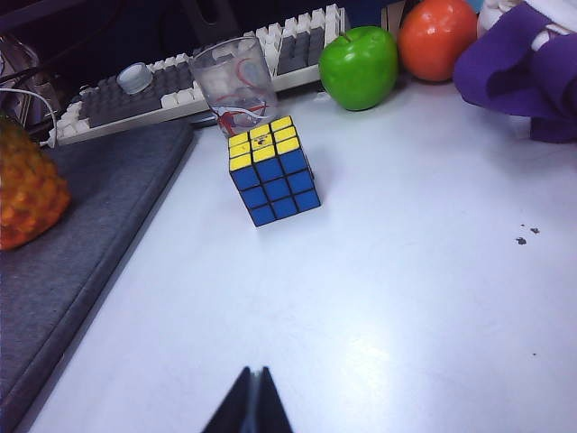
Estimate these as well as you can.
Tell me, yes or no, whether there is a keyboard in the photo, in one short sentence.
Yes, there is a keyboard at the back of the table.
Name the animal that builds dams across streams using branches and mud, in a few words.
The beaver
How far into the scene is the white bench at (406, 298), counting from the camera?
~243 millimetres
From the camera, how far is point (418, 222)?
~287 millimetres
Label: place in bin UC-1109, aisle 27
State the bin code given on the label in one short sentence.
The bin code is UC-1109.
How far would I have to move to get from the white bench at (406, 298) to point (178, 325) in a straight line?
~152 millimetres
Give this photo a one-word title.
Tabletop
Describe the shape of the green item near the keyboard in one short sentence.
It is roundish, like an apple.
